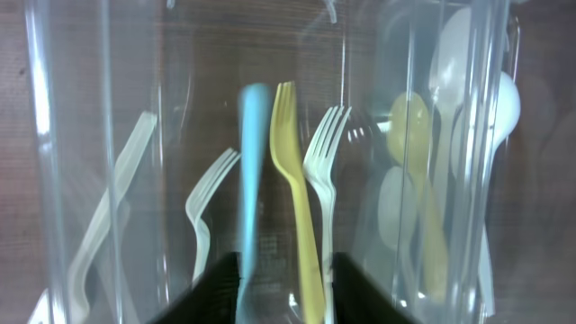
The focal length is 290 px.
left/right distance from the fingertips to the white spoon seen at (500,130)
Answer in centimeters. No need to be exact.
16 right

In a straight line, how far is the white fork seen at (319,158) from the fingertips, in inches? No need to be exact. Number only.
4

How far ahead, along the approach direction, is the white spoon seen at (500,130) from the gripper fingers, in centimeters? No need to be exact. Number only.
13

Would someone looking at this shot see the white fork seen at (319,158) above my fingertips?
yes

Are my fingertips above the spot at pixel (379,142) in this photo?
no

